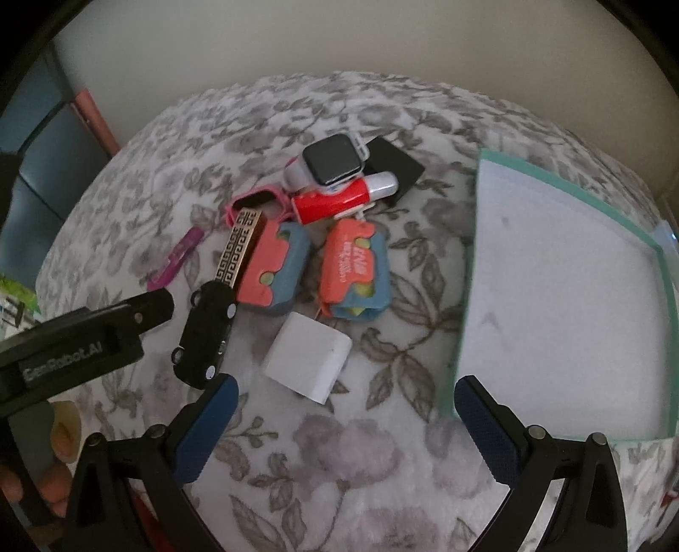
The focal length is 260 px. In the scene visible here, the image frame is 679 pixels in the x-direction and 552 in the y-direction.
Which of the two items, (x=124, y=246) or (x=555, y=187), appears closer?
(x=555, y=187)

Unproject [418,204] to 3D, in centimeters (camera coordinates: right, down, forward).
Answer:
(6.3, -8.0, 20.6)

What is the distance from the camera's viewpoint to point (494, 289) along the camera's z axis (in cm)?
16.5

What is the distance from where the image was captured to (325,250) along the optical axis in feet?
0.56

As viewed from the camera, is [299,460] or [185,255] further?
[185,255]

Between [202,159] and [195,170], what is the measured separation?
0.075 ft

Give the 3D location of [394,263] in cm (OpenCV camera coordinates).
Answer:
(3.7, -2.6, 18.6)

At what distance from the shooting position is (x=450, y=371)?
0.15m

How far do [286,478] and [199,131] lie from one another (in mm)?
507

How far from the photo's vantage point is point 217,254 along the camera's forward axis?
0.21m

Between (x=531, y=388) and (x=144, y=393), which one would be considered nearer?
(x=531, y=388)

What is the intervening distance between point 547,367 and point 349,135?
8.31 inches

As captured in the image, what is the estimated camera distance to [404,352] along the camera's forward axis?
16.0cm

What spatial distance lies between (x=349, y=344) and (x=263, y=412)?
0.242ft

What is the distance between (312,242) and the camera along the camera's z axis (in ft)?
0.66

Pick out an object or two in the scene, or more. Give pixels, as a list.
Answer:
- teal-rimmed tray (564, 189)

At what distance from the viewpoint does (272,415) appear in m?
0.15

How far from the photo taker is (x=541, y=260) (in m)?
0.17
